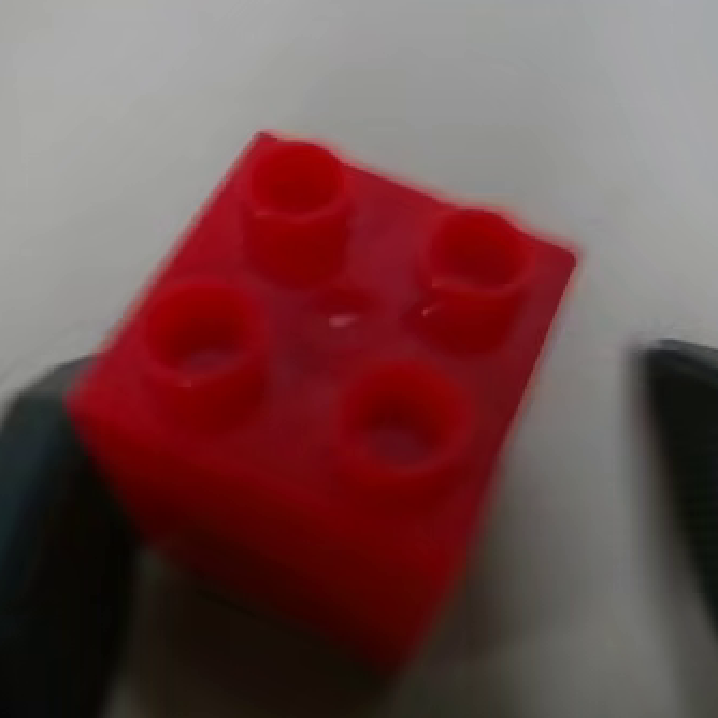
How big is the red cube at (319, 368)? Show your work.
True size: about 4.3 cm
Edges: (217, 584), (407, 184)
Size in pixels = sqrt((407 - 217)^2 + (584 - 184)^2) = 443 px
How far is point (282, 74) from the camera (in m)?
0.131
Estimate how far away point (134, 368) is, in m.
0.068
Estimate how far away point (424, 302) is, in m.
0.074
